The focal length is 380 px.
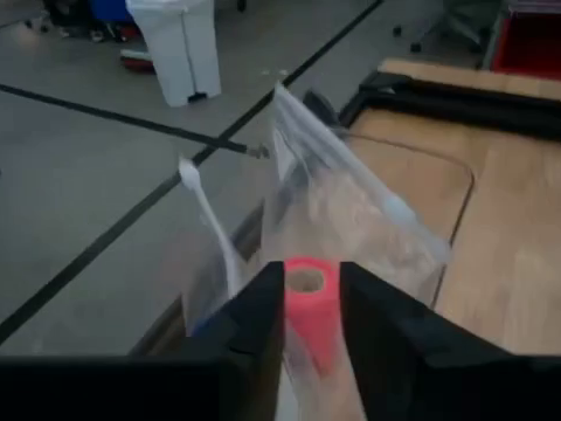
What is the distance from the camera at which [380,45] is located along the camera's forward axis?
2813 millimetres

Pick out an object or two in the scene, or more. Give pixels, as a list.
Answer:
- pink-red roll (310, 298)

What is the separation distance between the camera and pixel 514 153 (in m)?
0.45

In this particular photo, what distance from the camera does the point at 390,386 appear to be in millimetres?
69

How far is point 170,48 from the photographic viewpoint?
2.08 metres

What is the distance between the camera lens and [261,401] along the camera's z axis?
0.06 meters

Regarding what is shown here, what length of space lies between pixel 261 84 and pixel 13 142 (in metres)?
1.50

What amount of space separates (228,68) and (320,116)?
241.4 centimetres

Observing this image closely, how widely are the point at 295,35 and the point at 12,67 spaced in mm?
2293

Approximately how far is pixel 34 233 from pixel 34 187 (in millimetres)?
346

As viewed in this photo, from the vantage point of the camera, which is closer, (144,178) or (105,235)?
(105,235)

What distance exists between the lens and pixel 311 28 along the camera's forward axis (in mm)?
3176

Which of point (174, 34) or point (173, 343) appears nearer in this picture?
point (173, 343)

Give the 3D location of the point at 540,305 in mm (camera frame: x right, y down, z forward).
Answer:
(205, 75, 297)

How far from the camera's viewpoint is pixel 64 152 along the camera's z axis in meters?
2.02

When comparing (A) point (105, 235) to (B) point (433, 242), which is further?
(A) point (105, 235)

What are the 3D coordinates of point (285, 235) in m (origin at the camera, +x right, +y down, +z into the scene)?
(0.003, 0.016, 0.240)

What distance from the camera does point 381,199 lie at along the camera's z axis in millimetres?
181
